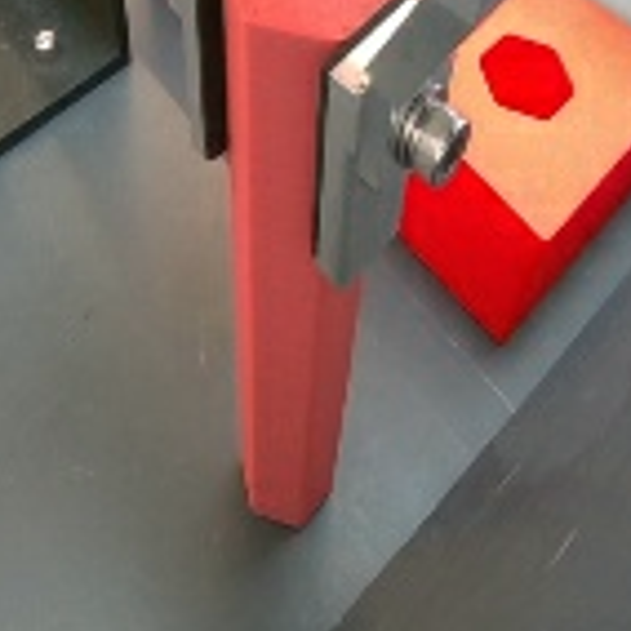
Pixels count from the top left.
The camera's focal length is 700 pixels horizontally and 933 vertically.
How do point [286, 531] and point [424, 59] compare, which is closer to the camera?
point [424, 59]
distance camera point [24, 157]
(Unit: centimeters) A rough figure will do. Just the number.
29
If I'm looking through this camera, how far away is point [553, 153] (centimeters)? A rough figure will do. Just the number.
25
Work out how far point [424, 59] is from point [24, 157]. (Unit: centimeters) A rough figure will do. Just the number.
23
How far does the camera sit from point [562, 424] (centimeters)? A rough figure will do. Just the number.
23
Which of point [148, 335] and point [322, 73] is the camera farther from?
point [148, 335]
